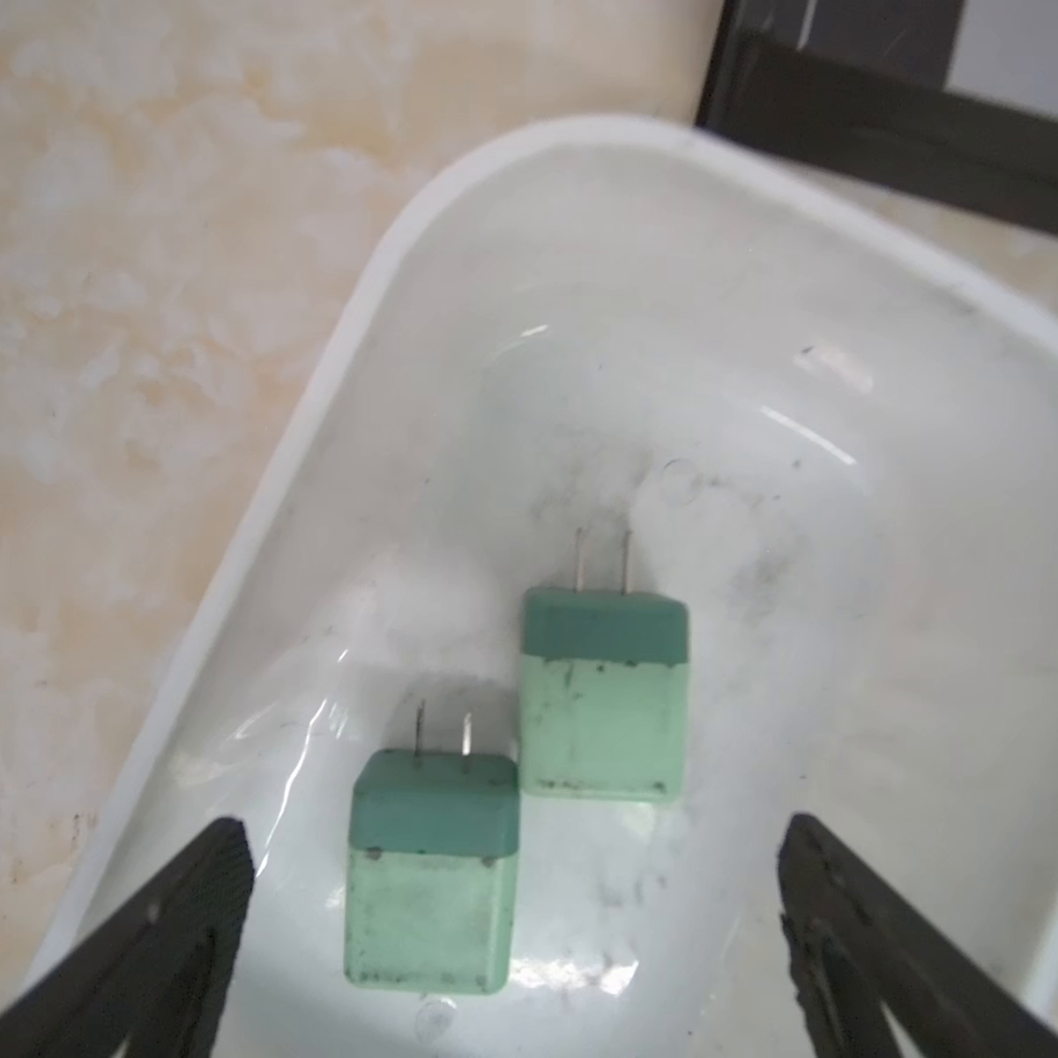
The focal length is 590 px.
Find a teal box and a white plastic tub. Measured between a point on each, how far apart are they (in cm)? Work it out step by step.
Teal box: at (605, 648), depth ≈ 14.1 cm
White plastic tub: at (640, 339), depth ≈ 16.8 cm
Offset across the image ≈ 7.8 cm
Depth offset = 16.8 - 14.1 = 2.7 cm
Total distance = √(offset across the image² + depth offset²) = √(7.8² + 2.7²) = 8.3 cm
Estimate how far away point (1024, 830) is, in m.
0.124
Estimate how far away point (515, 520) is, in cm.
16.8
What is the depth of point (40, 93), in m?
0.176
